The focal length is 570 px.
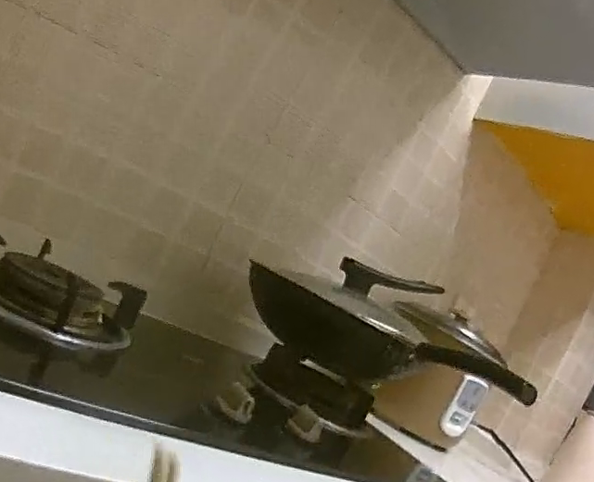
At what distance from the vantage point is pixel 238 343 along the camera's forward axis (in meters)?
1.069

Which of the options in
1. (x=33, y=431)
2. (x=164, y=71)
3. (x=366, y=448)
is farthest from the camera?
(x=164, y=71)

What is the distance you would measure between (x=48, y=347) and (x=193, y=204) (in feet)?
1.665

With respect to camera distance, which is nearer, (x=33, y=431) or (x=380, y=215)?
(x=33, y=431)

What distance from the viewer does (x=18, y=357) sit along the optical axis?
0.412 m

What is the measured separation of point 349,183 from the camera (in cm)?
113.3

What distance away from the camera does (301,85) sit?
102.6 cm

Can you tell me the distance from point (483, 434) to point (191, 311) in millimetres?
985

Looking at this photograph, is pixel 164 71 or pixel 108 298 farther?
pixel 164 71

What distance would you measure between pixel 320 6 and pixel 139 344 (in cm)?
70.7

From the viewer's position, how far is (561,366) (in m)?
1.430

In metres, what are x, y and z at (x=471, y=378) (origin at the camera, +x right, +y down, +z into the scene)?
(0.341, 0.252, 1.046)

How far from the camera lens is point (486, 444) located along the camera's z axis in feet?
4.624

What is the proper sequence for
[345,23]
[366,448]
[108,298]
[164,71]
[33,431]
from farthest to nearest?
[345,23] → [164,71] → [366,448] → [108,298] → [33,431]

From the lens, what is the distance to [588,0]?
0.781 meters

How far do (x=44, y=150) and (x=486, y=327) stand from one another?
120.2cm

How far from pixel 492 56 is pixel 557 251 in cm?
70.4

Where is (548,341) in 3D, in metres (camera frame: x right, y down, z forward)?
(0.712, 0.248, 1.481)

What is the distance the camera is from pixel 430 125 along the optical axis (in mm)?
1220

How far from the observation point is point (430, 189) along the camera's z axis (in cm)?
126.3

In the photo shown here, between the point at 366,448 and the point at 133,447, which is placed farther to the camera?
the point at 366,448

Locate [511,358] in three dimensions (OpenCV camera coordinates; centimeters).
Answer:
(62.0, 30.9, 153.4)

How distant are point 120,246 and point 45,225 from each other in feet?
0.434
